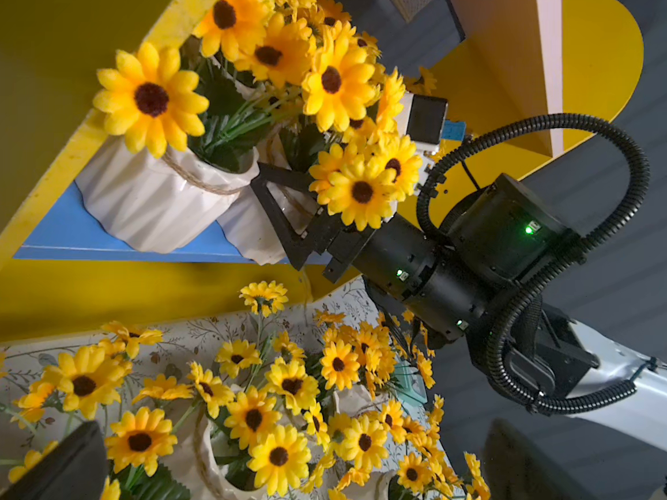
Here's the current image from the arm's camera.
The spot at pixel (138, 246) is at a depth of 0.23 m.
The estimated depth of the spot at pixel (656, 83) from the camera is 0.71 m.
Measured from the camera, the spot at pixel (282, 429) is 0.25 m away.
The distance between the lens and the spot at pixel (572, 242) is 0.28 m.
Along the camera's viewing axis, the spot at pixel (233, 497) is 0.30 m out.
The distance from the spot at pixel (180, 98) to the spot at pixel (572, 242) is 0.27 m.
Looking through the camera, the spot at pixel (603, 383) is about 0.33 m away.
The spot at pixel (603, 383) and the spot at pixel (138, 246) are 0.36 m apart.
